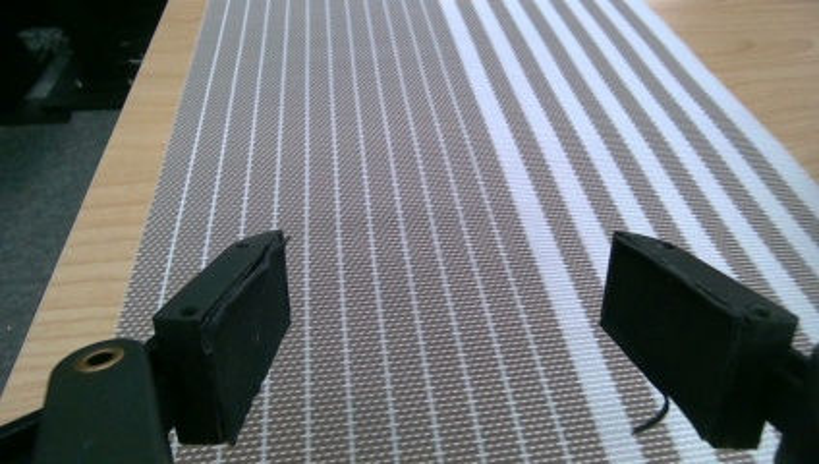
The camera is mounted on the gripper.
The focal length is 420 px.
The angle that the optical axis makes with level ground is 54 degrees.
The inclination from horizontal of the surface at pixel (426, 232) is 1 degree.
